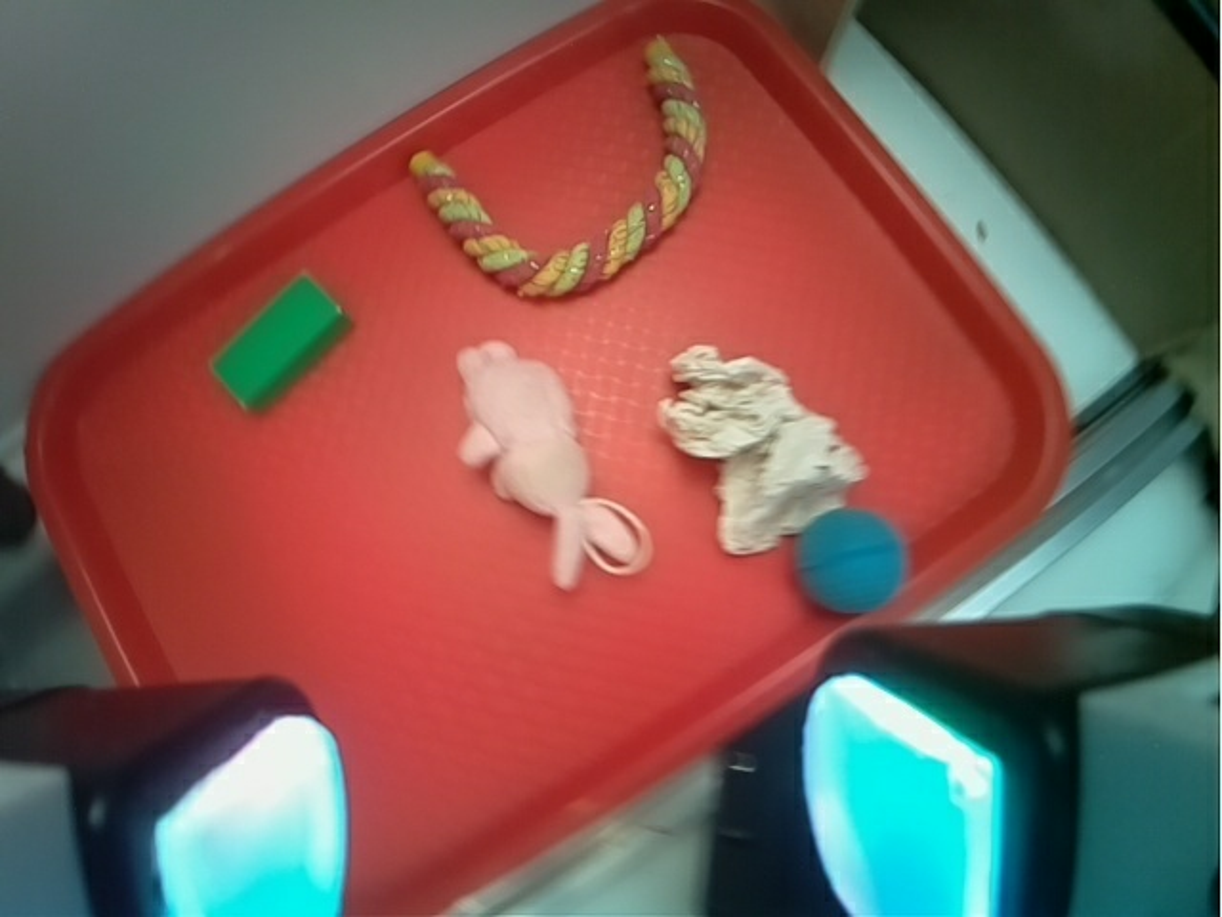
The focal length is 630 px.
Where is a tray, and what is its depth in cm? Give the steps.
Location: (312, 543)
Edges: (338, 159), (728, 735)
Size in pixels = √((728 − 338)² + (735 − 159)²) = 696 px
Real size ≈ 30.1 cm
Depth = focal length × real size / size in pixels = 630 × 30.1 / 696 = 27.2 cm
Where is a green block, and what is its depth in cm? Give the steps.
Location: (291, 335)
Edges: (231, 394), (328, 296)
Size in pixels = √((328 − 231)² + (394 − 296)²) = 138 px
Real size ≈ 6.0 cm
Depth = focal length × real size / size in pixels = 630 × 6.0 / 138 = 27.4 cm
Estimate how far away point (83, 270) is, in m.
0.26
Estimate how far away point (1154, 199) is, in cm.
22.4
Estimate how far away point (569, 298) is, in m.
0.28
